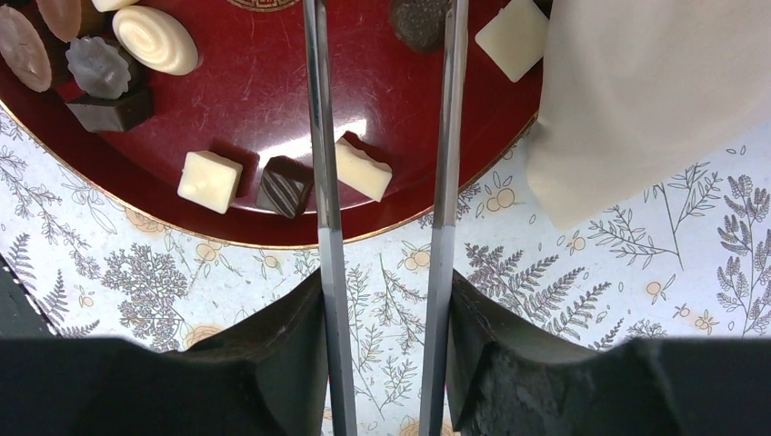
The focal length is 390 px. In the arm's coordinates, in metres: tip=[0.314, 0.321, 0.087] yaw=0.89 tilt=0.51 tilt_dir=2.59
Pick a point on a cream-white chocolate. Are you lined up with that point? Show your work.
Cream-white chocolate: at (207, 188)
Going straight down, the gripper lands at: (395, 220)
Gap right in the picture ≈ -0.100 m
Gap up in the picture ≈ 0.013 m
Picture right, in the arm's axes = (cos(yaw), sin(yaw)) = (cos(0.89), sin(0.89)) = (0.629, 0.777)
Picture up, in the arm's axes = (-sin(yaw), cos(yaw)) = (-0.777, 0.629)
Move = gap right · picture right + gap up · picture up = -0.100 · (0.629, 0.777) + 0.013 · (-0.777, 0.629) = (-0.073, -0.070) m
Goal = tip + move = (0.314, 0.321) + (-0.073, -0.070) = (0.241, 0.251) m
Length of the move = √((-0.073)² + (-0.070)²) = 0.101 m
Lined up (within 0.02 m)? 0.101 ≥ 0.02, so no
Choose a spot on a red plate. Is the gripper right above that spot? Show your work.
Red plate: at (231, 109)
Going straight down, the gripper lands at: (395, 220)
Gap right in the picture ≈ -0.088 m
Gap up in the picture ≈ 0.053 m
Picture right, in the arm's axes = (cos(yaw), sin(yaw)) = (cos(0.89), sin(0.89)) = (0.629, 0.777)
Picture up, in the arm's axes = (-sin(yaw), cos(yaw)) = (-0.777, 0.629)
Move = gap right · picture right + gap up · picture up = -0.088 · (0.629, 0.777) + 0.053 · (-0.777, 0.629) = (-0.097, -0.035) m
Goal = tip + move = (0.314, 0.321) + (-0.097, -0.035) = (0.217, 0.286) m
Length of the move = √((-0.097)² + (-0.035)²) = 0.103 m
Lined up (within 0.02 m)? 0.103 ≥ 0.02, so no
